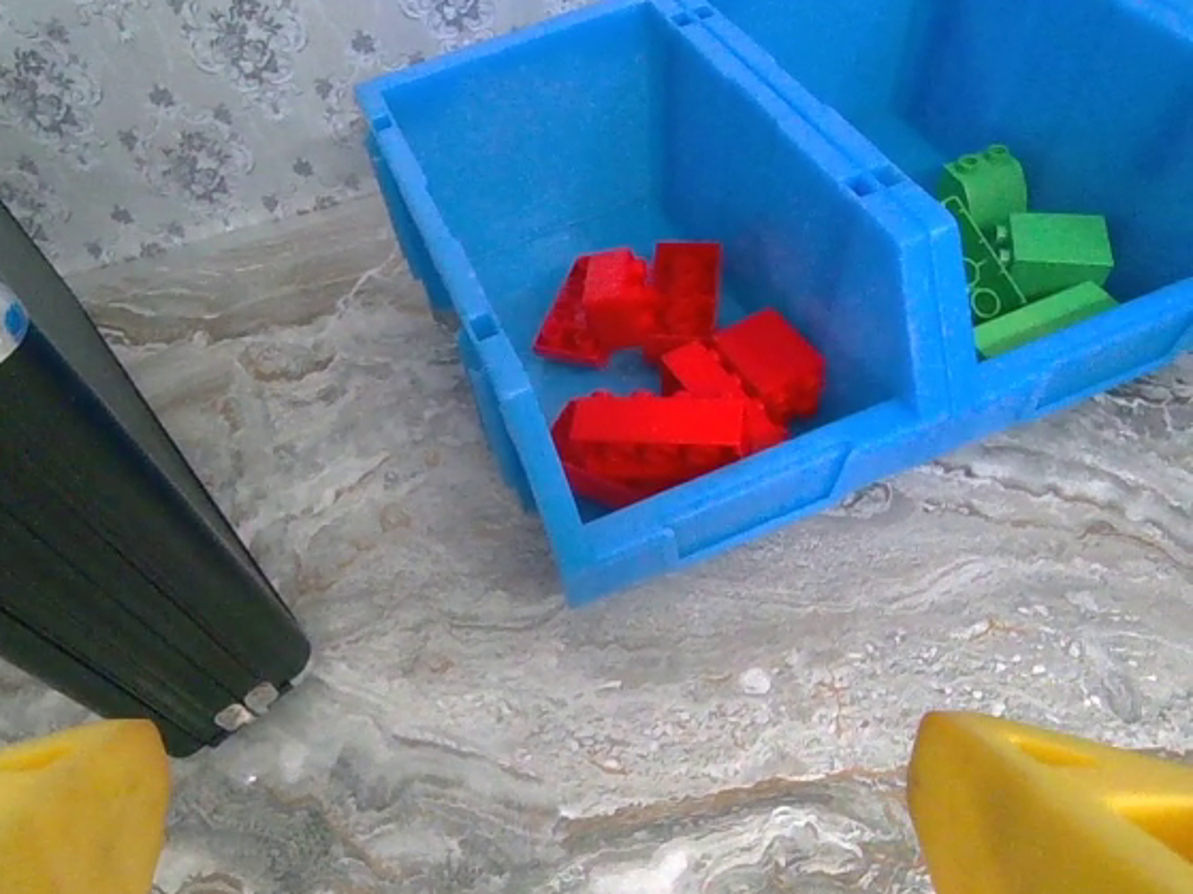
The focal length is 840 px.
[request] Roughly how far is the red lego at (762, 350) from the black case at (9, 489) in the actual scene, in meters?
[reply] They're about 0.276 meters apart.
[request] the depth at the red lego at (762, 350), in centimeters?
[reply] Looks like 35.1 centimeters.
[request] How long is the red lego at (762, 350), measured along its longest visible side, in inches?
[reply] 1.9 inches.
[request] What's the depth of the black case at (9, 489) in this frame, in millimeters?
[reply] Around 190 millimeters.
